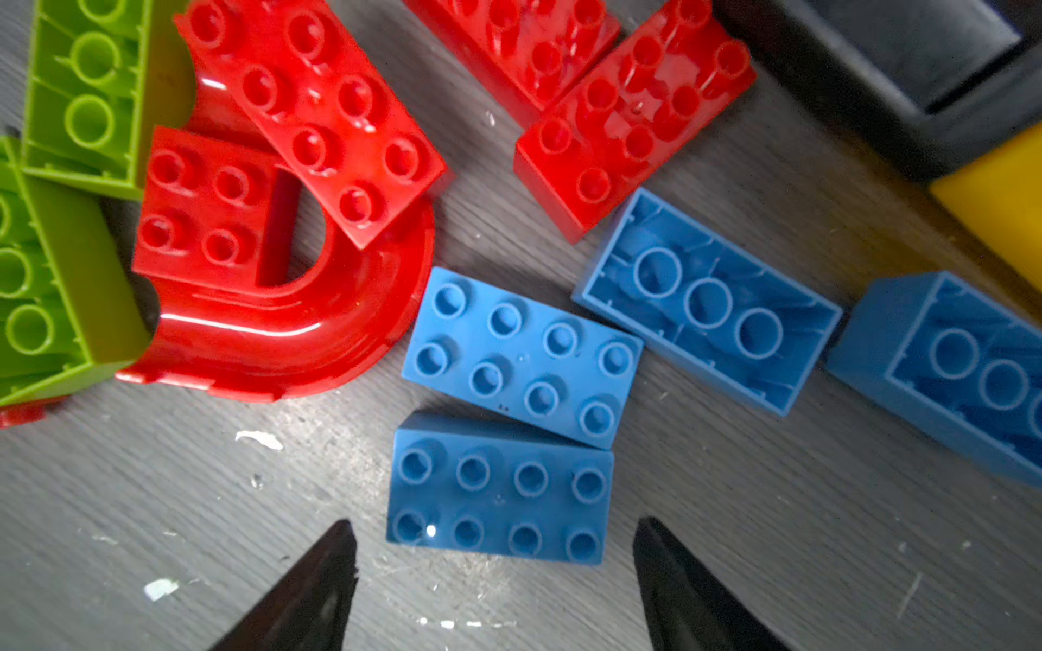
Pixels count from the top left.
The side of the image the blue rectangular studded plastic brick at (508,353) must move toward to reach the lime green lego at (110,64) is the left.
The vertical direction in the picture that takes the blue rectangular studded plastic brick at (508,353) to the lime green lego at (110,64) is up.
